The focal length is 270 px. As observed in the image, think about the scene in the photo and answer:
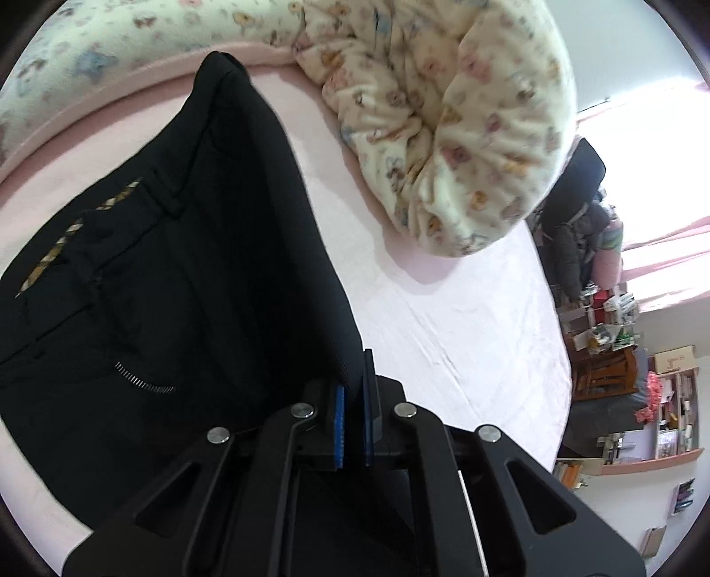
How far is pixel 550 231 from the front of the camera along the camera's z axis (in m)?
1.118

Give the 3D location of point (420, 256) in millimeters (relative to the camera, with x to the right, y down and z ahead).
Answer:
(95, -48, 378)

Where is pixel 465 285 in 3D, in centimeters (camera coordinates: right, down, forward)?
(19.2, -0.8, 44.3)

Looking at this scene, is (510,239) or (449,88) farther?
(510,239)

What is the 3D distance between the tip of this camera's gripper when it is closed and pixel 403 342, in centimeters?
20.7

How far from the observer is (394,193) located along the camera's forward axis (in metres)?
0.307

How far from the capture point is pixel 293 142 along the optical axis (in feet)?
0.912

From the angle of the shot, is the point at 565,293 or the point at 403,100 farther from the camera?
the point at 565,293

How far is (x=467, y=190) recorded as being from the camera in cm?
27.3

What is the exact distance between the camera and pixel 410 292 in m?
0.352

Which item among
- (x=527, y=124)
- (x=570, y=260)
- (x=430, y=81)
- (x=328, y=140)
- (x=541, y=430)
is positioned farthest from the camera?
(x=570, y=260)

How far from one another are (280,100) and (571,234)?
1.320 metres

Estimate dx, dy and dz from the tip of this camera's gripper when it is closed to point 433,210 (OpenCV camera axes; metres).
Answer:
(0.087, -0.122, 0.150)

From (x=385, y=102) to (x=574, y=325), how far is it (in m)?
2.090

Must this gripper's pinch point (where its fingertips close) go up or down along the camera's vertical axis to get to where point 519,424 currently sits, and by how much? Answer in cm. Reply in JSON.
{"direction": "down", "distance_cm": 29.7}

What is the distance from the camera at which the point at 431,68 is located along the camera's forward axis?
230mm

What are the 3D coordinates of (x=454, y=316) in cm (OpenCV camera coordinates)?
(15.7, 4.0, 40.6)

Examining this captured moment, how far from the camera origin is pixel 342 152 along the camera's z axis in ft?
1.053

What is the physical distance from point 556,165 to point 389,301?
0.262 meters

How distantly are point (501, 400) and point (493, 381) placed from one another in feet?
0.216

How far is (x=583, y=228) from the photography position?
0.914 metres

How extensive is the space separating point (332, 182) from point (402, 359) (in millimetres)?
227

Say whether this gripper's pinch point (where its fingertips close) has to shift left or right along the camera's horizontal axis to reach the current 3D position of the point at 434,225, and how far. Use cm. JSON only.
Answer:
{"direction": "right", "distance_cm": 9.1}

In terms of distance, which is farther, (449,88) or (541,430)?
(541,430)

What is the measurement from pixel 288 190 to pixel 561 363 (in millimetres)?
1217

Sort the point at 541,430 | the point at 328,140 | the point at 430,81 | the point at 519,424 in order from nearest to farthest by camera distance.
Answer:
the point at 430,81 → the point at 328,140 → the point at 519,424 → the point at 541,430

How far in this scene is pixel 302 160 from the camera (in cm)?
28.1
